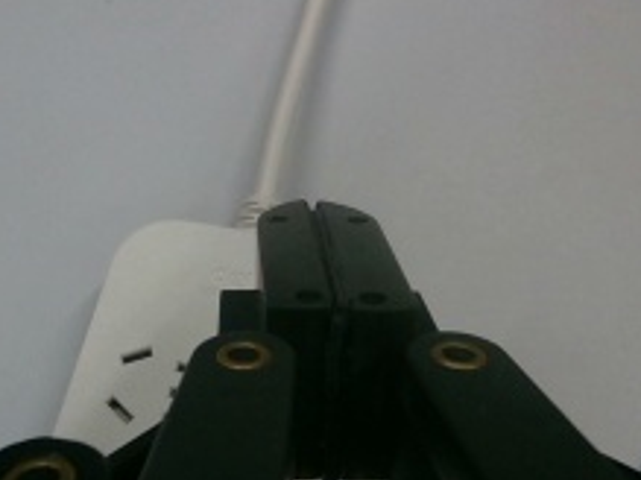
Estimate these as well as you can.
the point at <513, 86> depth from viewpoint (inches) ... 9
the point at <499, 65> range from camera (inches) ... 10
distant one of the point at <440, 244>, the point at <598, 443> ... point at <440, 244>
